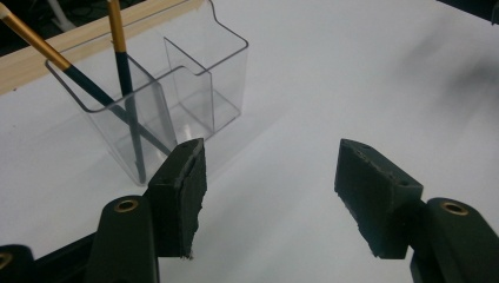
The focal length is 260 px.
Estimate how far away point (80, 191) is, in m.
0.214
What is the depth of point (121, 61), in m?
0.168
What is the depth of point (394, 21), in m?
0.409
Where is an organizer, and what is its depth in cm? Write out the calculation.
Pixel: (186, 26)
Edges: (126, 26), (208, 138)
Size in the image = √((208 - 126)² + (138 - 26)²) = 139 px
Physical size ≈ 11.4 cm
Distance from the camera = focal length · physical size / size in the image = 260 · 11.4 / 139 = 21.3 cm
